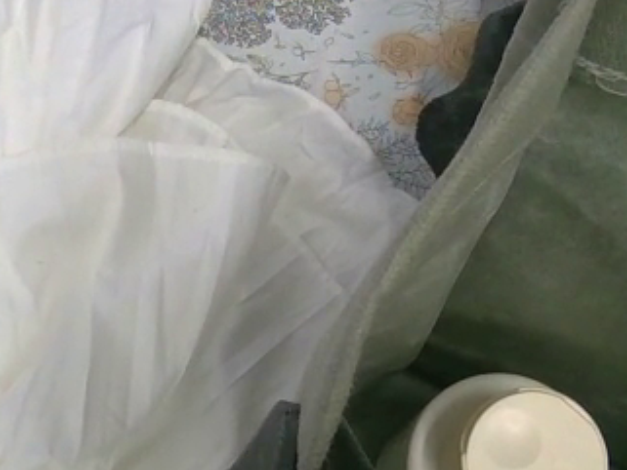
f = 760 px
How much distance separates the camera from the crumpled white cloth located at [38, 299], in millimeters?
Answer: 344
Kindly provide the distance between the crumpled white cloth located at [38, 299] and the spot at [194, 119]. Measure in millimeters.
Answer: 120
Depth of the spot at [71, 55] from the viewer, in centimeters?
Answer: 40
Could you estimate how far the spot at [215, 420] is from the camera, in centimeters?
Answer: 34
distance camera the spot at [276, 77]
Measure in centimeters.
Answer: 46
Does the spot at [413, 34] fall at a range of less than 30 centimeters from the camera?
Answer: No.
